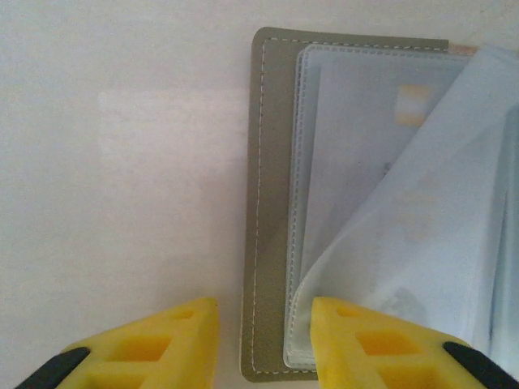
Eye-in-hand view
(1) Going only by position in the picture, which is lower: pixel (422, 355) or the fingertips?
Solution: In the picture, pixel (422, 355) appears lower than the fingertips.
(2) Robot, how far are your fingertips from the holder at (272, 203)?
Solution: The distance separating the holder at (272, 203) from the fingertips is 3.2 cm.
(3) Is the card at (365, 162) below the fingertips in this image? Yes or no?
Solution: No.
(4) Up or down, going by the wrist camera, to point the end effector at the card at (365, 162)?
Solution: In this camera frame, the fingers aim at the card at (365, 162) once they move up.
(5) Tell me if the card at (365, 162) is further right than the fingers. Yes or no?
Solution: yes
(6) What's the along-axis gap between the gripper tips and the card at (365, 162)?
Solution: The approach-axis offset between the TCP and the card at (365, 162) is 2.4 cm.
